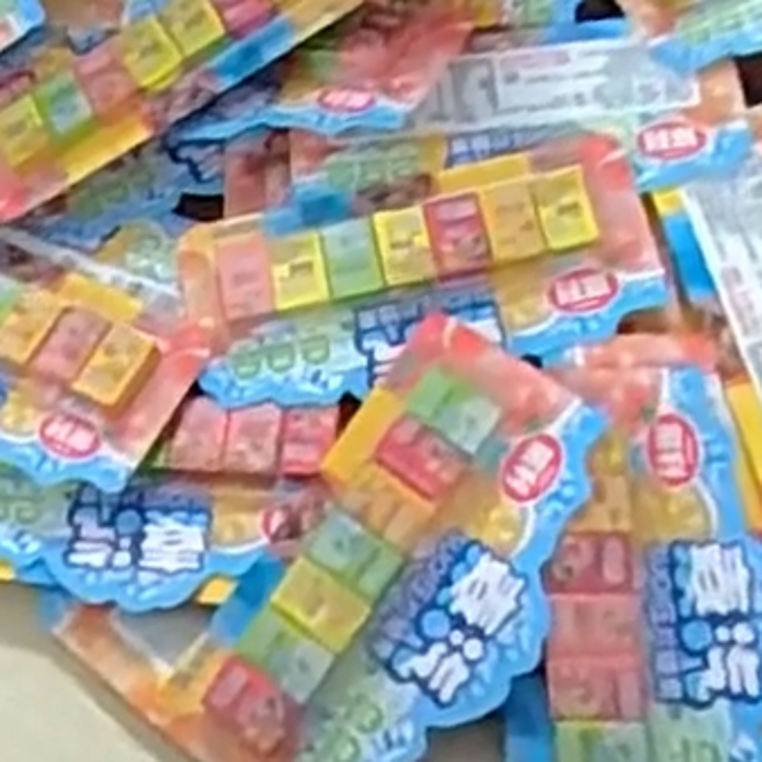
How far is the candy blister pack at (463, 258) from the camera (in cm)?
45.7
